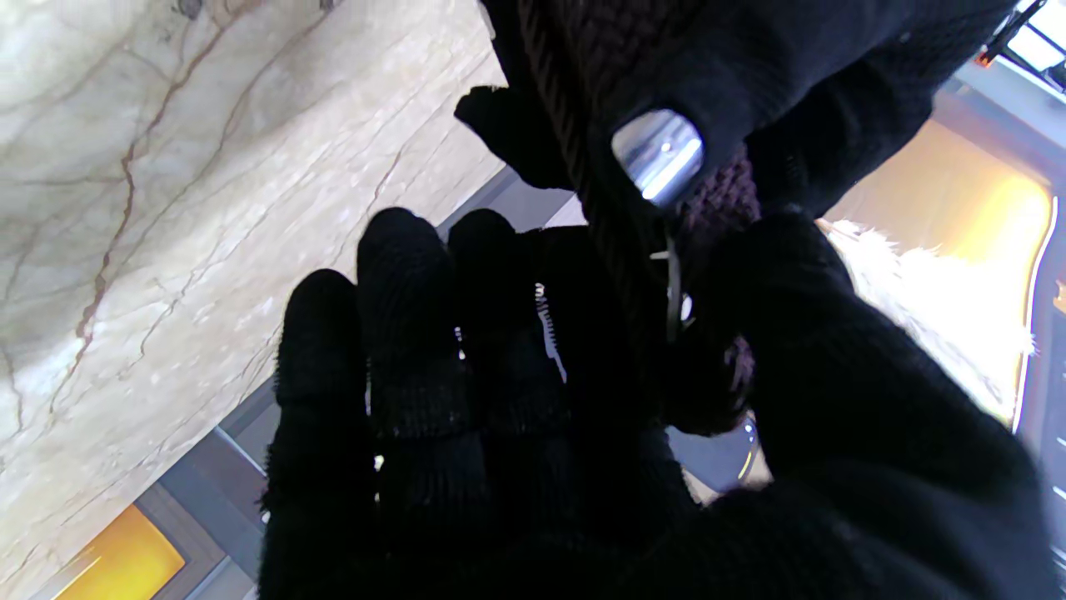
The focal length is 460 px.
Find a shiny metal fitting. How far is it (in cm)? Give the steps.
Position in the image: (657, 153)
Endpoints: (638, 116), (686, 189)
Size in pixels = √((686 − 638)² + (189 − 116)²) = 87 px
Physical size ≈ 1.5 cm
Distance = focal length × physical size / size in pixels = 460 × 1.5 / 87 = 7.9 cm
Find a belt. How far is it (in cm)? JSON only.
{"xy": [717, 201], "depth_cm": 8.9}
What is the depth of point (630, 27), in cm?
8.4
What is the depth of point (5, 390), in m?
0.183
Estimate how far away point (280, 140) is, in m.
0.217
